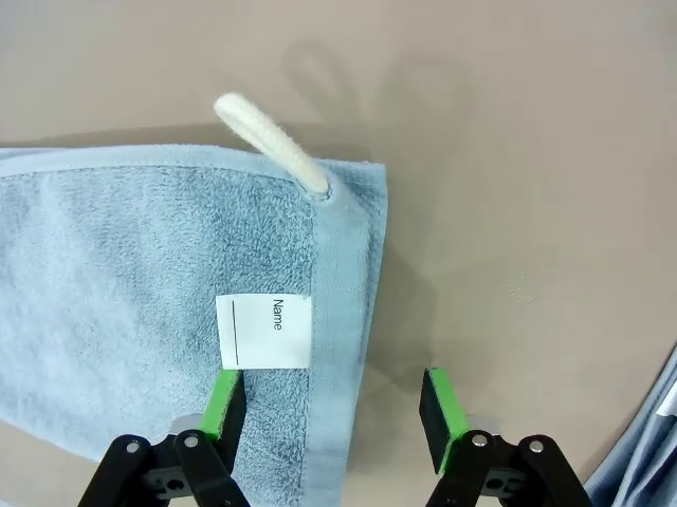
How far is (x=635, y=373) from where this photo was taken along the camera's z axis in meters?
0.152

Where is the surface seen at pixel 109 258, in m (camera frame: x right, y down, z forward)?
(-0.091, -0.001, 0.133)

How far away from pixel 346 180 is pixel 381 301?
0.046 metres

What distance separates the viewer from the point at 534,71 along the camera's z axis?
0.104 m

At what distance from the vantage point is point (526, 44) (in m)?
0.101

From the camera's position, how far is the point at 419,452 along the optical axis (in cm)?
17.0

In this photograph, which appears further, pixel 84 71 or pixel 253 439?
pixel 253 439

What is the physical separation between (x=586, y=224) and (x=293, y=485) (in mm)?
179

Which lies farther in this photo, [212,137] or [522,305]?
[522,305]

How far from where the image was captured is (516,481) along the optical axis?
0.087 metres

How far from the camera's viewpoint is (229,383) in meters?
0.126

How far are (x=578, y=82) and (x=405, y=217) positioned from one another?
0.079 m

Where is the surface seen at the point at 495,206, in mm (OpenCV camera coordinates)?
(53, -19, 122)

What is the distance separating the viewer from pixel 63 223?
12.7cm

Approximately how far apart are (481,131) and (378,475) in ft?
0.554

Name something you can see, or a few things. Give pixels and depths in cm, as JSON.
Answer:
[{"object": "small white label", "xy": [264, 330], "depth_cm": 14.2}]

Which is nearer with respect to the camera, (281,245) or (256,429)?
(281,245)

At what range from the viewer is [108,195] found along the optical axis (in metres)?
0.123
